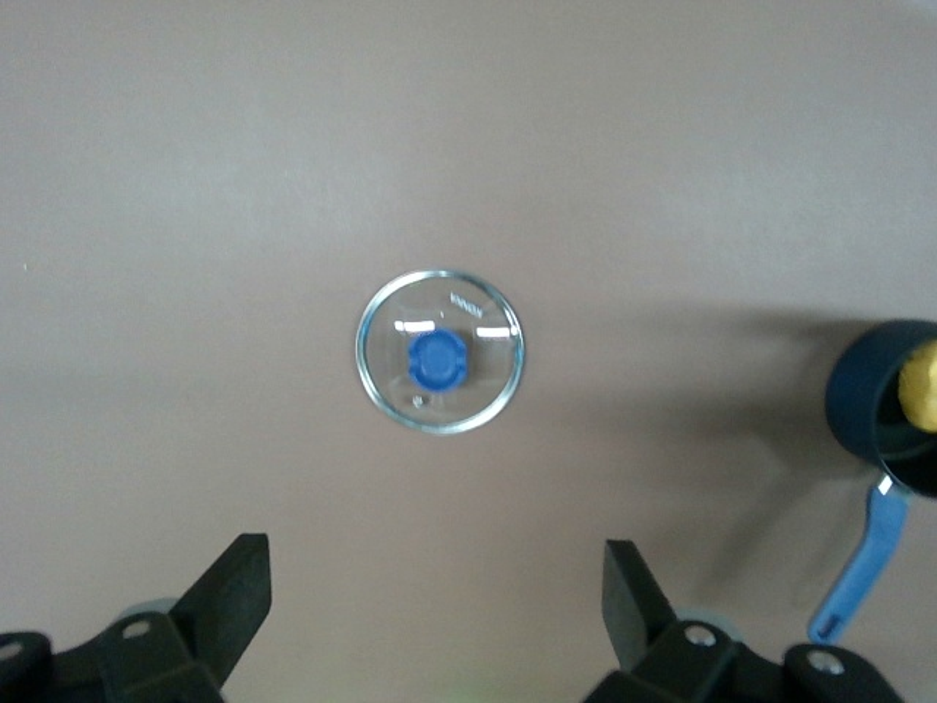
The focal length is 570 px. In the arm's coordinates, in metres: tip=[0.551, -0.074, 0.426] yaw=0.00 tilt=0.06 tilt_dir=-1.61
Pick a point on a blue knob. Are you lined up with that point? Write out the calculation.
Blue knob: at (437, 352)
Spot straight below the gripper: (463, 365)
Offset right in the picture ~ -0.025 m
Offset up in the picture ~ 0.014 m
Picture right, in the arm's axes = (cos(yaw), sin(yaw)) = (cos(0.00), sin(0.00)) = (1.000, 0.000)
Picture up, in the arm's axes = (-sin(yaw), cos(yaw)) = (0.000, 1.000)
Move = offset right * picture right + offset up * picture up = -0.025 * (1.000, 0.000) + 0.014 * (0.000, 1.000) = (-0.025, 0.014) m
Goal = tip + move = (0.551, -0.074) + (-0.025, 0.014) = (0.526, -0.060) m
Length of the move = sqrt((-0.025)**2 + 0.014**2) = 0.029 m
Lined up (within 0.02 m)? 0.029 >= 0.02, so no
